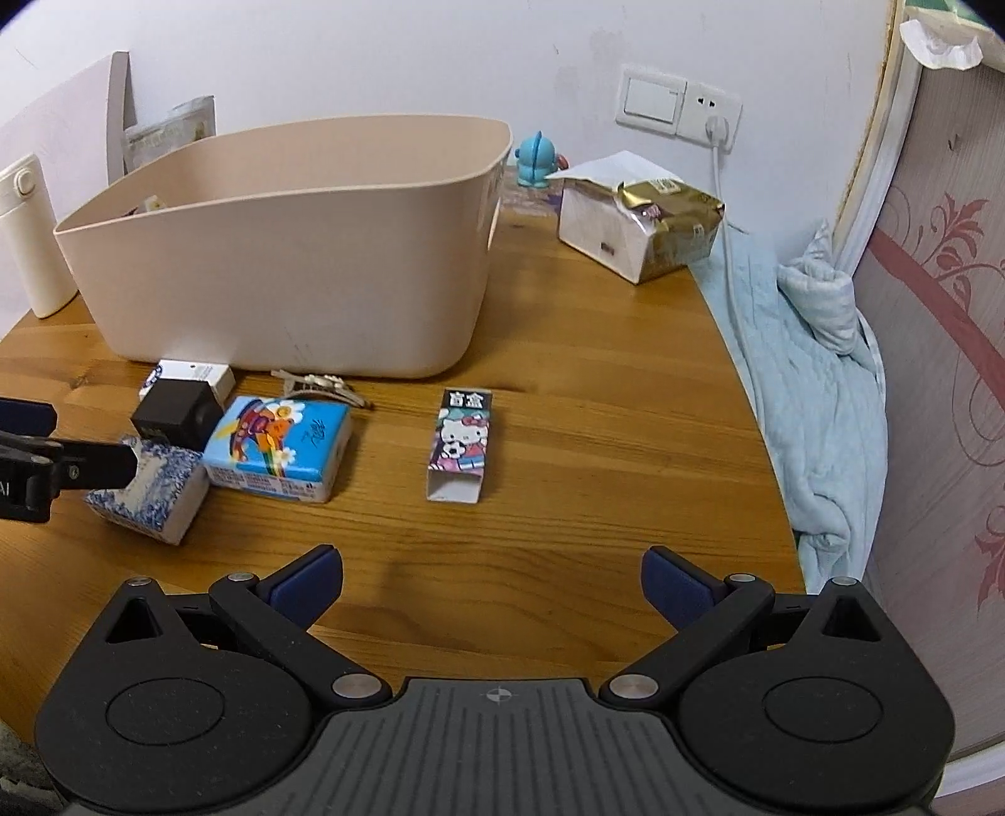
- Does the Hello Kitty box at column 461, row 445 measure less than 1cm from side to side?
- No.
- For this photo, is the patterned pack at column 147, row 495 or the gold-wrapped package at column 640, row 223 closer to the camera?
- The patterned pack.
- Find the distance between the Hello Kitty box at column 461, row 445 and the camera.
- 20.1cm.
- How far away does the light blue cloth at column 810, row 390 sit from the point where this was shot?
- 40.7cm.
